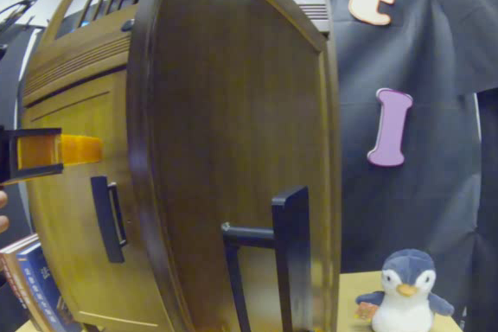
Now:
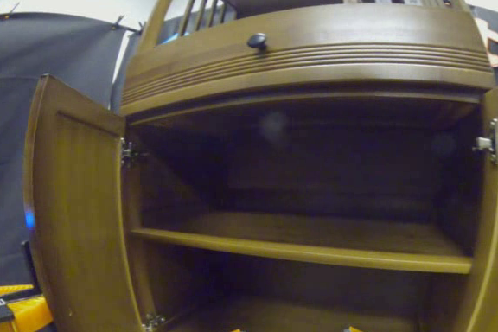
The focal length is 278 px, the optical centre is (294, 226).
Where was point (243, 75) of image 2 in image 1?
[117, 55]
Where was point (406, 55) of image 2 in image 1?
hidden
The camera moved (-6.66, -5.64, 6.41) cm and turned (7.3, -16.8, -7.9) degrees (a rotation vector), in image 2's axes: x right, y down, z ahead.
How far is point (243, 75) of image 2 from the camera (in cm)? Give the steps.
Match in image 1: (117, 55)
Lens distortion: too large to triangulate
Depth by eye ≈ 32.1 cm
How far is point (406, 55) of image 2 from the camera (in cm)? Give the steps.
Match in image 1: hidden, so can't triangulate
Depth by eye ≈ 25.5 cm
